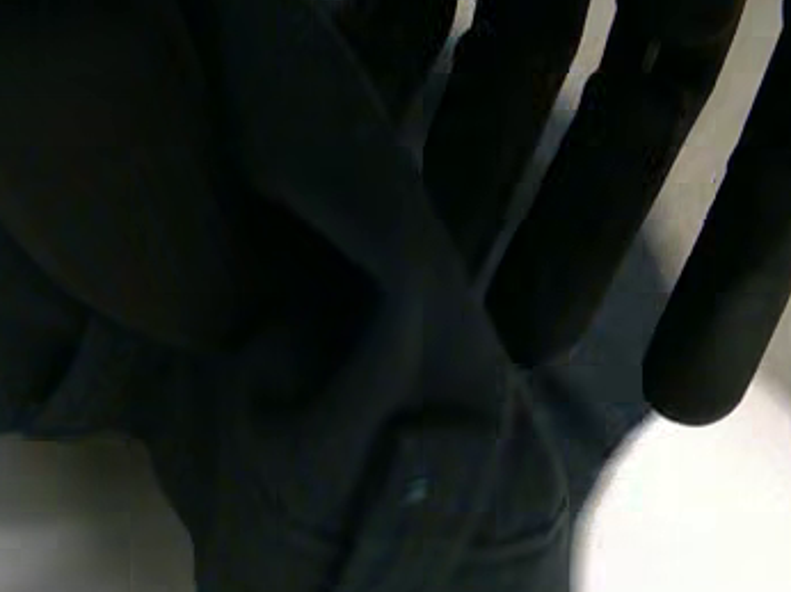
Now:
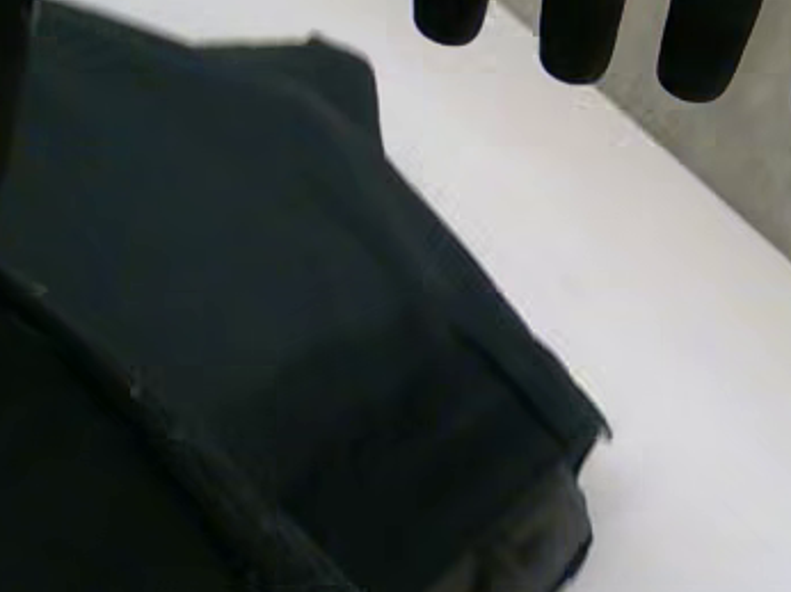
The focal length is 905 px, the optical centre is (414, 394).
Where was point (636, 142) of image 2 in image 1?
hidden
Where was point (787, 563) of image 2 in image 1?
out of view
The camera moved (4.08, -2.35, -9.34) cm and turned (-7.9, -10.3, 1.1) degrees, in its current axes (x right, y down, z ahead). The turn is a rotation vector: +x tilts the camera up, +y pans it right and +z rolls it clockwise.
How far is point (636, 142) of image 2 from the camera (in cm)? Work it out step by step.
In image 1: hidden, so can't triangulate
Depth ≈ 64.9 cm
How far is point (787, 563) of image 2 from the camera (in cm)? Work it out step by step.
In image 1: out of view, so can't triangulate
Depth ≈ 38.3 cm
